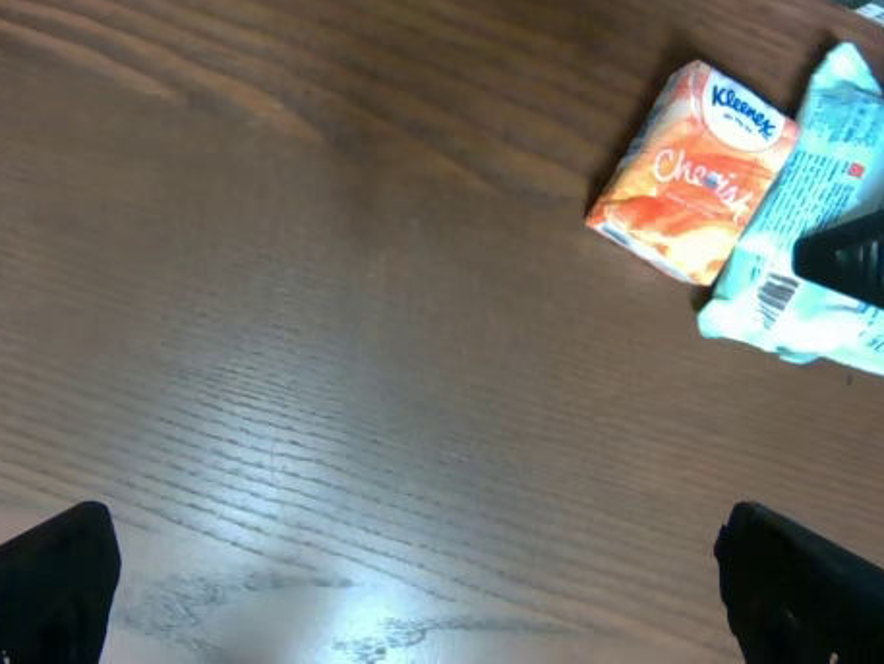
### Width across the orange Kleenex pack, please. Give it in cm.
5.4 cm

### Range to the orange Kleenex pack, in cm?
24.1 cm

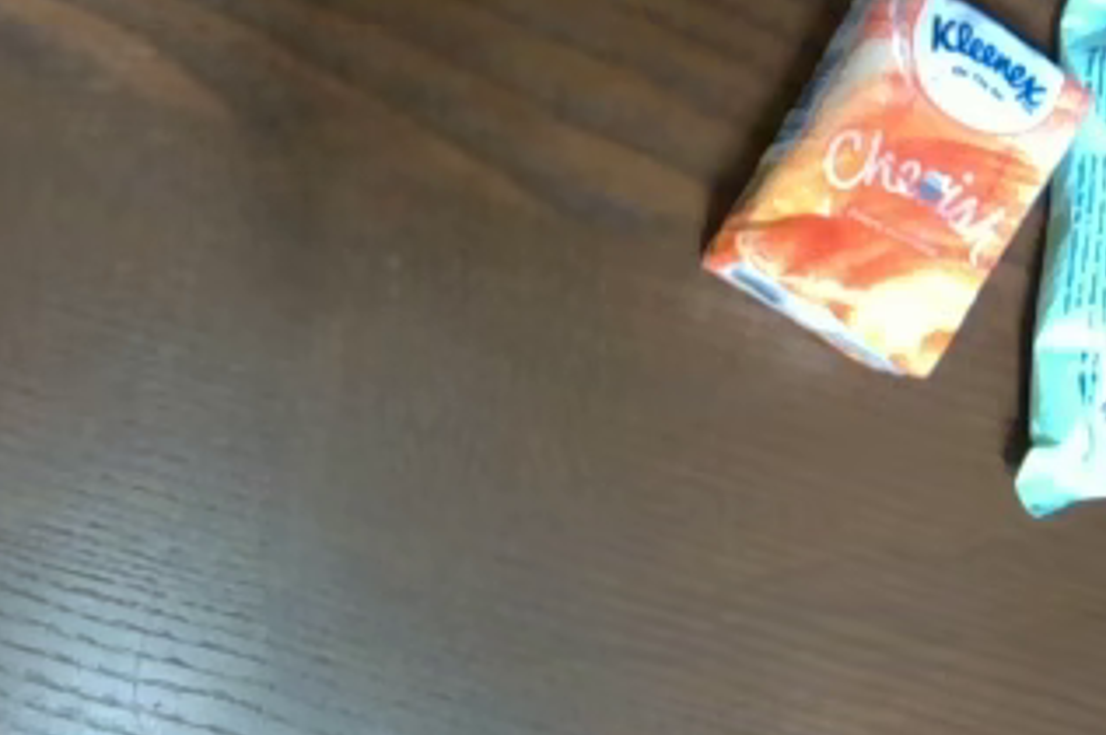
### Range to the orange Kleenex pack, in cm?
24.3 cm

